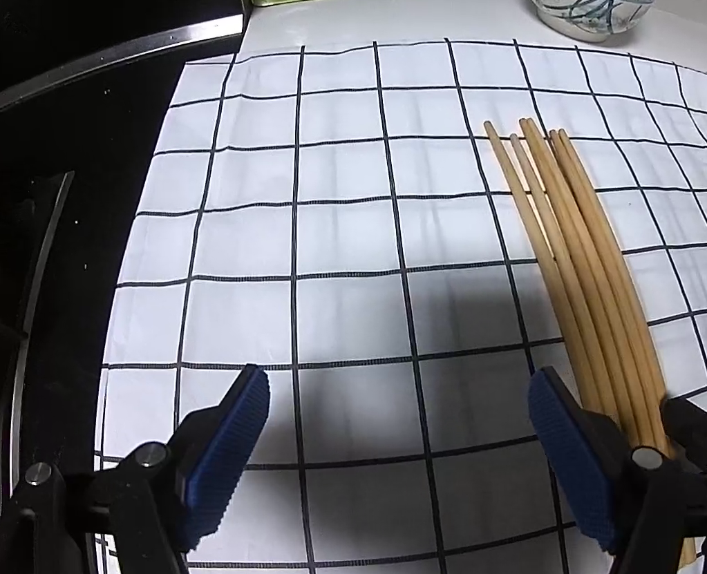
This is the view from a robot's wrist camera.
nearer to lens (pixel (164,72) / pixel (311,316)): Pixel (311,316)
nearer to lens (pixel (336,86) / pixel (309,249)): Pixel (309,249)
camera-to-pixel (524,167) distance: 0.20 m
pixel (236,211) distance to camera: 0.20 m
